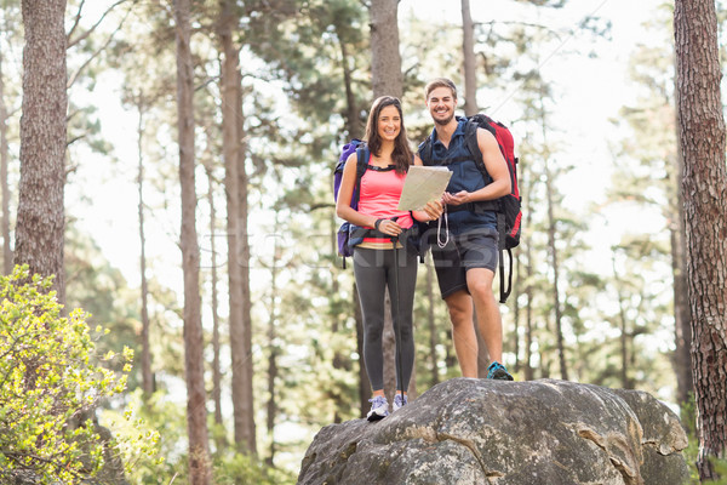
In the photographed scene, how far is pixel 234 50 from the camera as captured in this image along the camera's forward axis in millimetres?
14969

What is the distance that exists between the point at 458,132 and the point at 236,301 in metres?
10.3

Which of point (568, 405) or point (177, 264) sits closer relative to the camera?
point (568, 405)

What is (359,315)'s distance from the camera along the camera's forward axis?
13719mm

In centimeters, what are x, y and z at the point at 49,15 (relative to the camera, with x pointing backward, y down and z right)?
(-730, -232, -322)

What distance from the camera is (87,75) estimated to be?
64.5 feet

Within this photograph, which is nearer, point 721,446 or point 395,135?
point 395,135

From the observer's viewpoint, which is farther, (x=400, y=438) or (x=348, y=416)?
(x=348, y=416)

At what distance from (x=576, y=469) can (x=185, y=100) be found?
30.2 ft

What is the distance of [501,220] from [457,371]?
1590 cm

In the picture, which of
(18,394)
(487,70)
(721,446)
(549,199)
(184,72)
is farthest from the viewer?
(549,199)

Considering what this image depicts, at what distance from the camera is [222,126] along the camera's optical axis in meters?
16.1

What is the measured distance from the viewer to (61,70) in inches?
293

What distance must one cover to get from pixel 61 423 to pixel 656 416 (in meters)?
4.07

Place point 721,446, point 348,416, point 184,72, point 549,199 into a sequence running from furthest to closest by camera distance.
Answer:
1. point 549,199
2. point 348,416
3. point 184,72
4. point 721,446

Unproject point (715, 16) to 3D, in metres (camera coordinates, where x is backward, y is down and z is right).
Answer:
(-6.70, -2.12, 3.30)

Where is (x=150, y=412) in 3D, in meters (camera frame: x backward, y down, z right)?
(-15.03, 3.59, -4.48)

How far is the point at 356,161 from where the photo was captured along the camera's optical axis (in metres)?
4.85

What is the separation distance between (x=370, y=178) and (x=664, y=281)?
72.0 feet

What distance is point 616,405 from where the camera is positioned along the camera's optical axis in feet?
14.8

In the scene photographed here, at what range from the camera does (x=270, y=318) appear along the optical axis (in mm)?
23234

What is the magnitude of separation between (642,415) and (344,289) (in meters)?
16.5

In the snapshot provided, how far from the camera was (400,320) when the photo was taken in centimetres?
488
